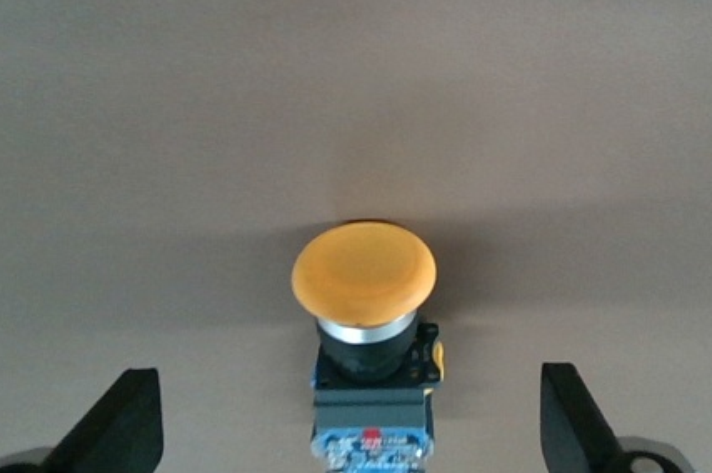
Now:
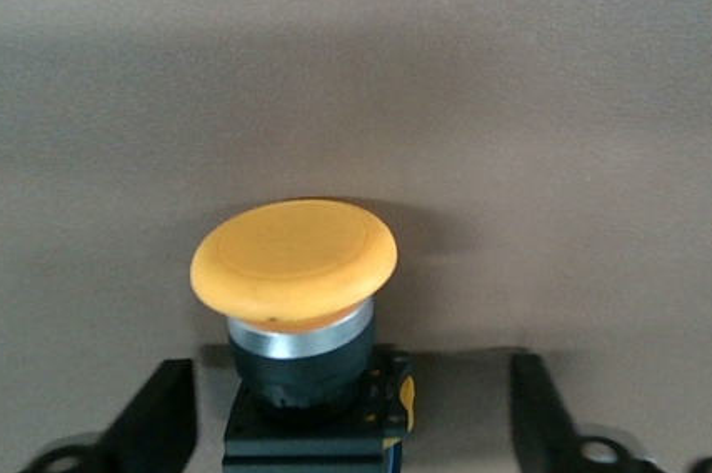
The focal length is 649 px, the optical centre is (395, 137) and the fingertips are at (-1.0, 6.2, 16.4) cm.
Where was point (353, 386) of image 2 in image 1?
[403, 356]
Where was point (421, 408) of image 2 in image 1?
[444, 359]
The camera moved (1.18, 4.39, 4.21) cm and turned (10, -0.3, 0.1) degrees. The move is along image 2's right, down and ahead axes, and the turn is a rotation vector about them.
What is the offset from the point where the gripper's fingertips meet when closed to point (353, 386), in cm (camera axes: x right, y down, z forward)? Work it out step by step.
Same point in image 1: (403, 356)
Lens distortion: small
With the camera's turn undone = (403, 356) rotated by (-10, 0.3, -0.1) degrees = (408, 492)
Parallax in y = 492 - 386 = 106 px
Pixels from centre = 492 - 137 = 355 px
Depth = (focal length × move down - pixels from centre × move ahead) / parallax = (649 × 4.39 - 355 × 4.21) / 106 = (2849.11 - 1494.55) / 106 = 1354.56 / 106 = 12.8 cm
Right of the camera = (x - centre x) × depth / focal length = (353 - 395) × 12.8 / 649 = -0.8 cm
Down from the camera = (y - centre y) × depth / focal length = (386 - 137) × 12.8 / 649 = 4.9 cm
From the fingertips = (right, down, depth) - fingertips = (-0.8, 4.9, 12.8) - (-1.0, 6.2, 16.4) = (0.2, -1.3, -3.6) cm
Between the fingers? maybe
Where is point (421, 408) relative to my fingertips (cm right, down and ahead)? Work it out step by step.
Same point in image 1: (444, 359)
Lens distortion: small
With the camera's turn undone = (444, 359) rotated by (-10, 0.3, -0.1) degrees = (452, 495)
Parallax in y = 495 - 408 = 87 px
Pixels from centre = 495 - 137 = 358 px
Depth = (focal length × move down - pixels from centre × move ahead) / parallax = (649 × 4.39 - 358 × 4.21) / 87 = (2849.11 - 1507.18) / 87 = 1341.93 / 87 = 15.4 cm
Right of the camera = (x - centre x) × depth / focal length = (421 - 395) × 15.4 / 649 = 0.6 cm
Down from the camera = (y - centre y) × depth / focal length = (408 - 137) × 15.4 / 649 = 6.4 cm
From the fingertips = (right, down, depth) - fingertips = (0.6, 6.4, 15.4) - (-1.0, 6.2, 16.4) = (1.6, 0.2, -1.0) cm
Between the fingers? yes
